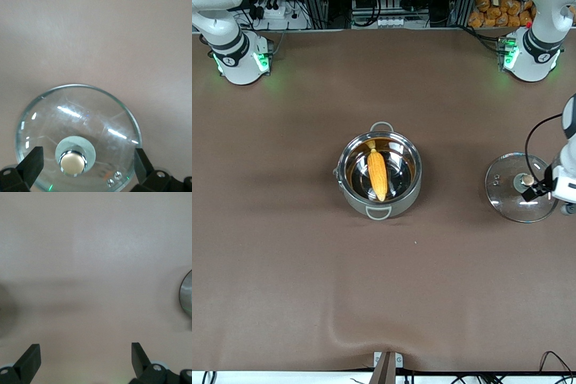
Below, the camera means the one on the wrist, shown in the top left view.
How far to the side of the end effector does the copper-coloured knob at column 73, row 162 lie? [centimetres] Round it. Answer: 3 cm to the left.
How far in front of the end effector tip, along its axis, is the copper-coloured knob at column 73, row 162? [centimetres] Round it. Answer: Roughly 7 cm.
